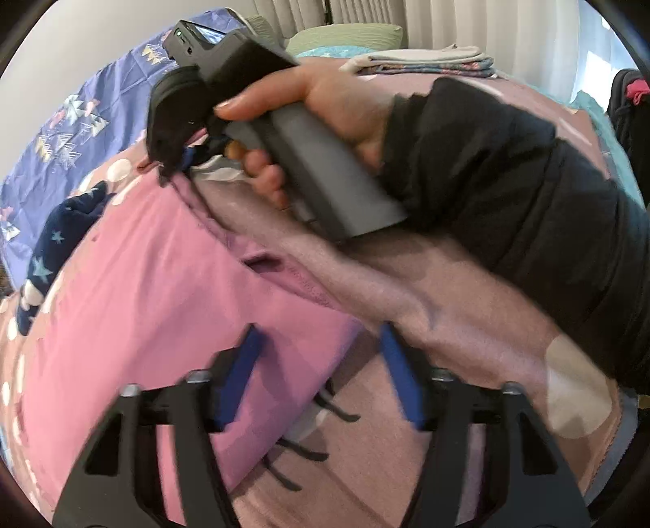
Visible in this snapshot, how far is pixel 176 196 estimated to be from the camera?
181 mm

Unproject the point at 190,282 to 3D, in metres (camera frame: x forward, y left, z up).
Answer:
(0.135, 0.078, -0.011)

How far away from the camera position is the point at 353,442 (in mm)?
86

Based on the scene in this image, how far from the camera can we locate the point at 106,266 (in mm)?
168

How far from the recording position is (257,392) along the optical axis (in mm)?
99

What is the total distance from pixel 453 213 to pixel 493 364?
0.076m

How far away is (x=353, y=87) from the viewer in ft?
0.317

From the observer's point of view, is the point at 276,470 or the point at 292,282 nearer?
the point at 276,470

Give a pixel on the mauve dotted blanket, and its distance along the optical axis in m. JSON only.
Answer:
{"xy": [447, 325], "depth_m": 0.102}

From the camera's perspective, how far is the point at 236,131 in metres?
0.123

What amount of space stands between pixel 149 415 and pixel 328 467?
7.5cm

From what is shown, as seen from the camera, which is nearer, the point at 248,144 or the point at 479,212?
the point at 479,212

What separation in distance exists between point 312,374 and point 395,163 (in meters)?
0.100

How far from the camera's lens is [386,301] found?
112 millimetres

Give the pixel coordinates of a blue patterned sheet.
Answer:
(61, 134)

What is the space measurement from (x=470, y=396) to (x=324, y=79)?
5.68 inches

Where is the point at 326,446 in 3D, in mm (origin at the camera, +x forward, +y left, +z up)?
(87, -2, -79)

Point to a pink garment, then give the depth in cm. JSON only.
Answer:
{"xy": [162, 305], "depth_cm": 13.1}

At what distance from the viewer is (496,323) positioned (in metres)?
0.097

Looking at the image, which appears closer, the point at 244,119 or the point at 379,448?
the point at 379,448
